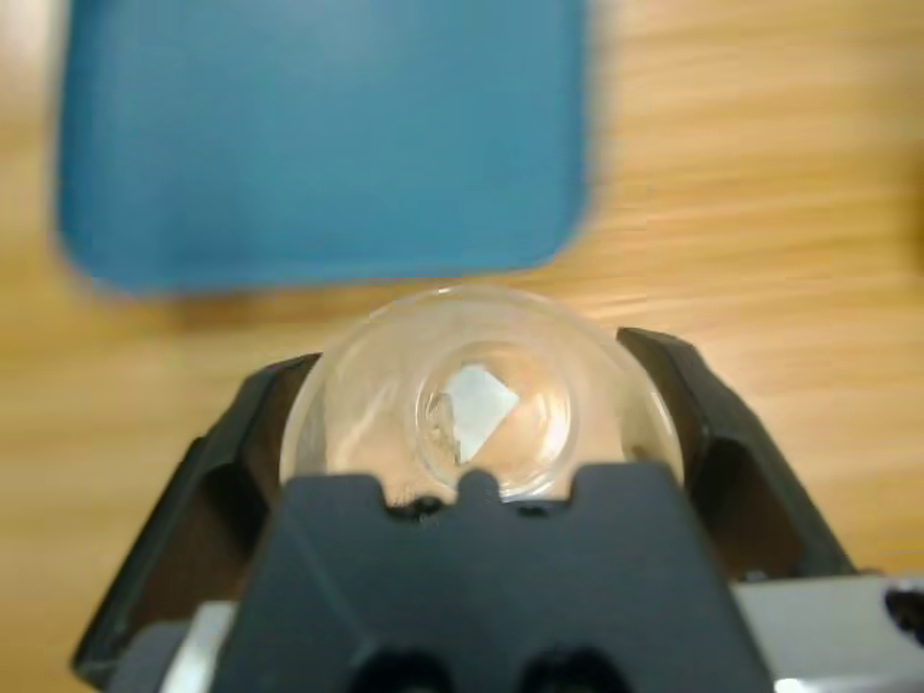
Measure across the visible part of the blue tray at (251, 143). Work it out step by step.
True span ≈ 24.7 cm
Opposite edges: (59, 146), (583, 146)
Span in pixels = 583 - 59 = 524 px
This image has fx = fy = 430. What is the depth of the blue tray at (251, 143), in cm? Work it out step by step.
Depth = focal length × true span / span in pixels = 430 × 24.7 / 524 = 20.3 cm
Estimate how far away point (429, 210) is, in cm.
19.5
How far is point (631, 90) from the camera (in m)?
0.19
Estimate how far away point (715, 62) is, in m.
0.19
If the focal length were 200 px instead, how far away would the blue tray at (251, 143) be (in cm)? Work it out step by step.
Depth = focal length × true span / span in pixels = 200 × 24.7 / 524 = 9.4 cm
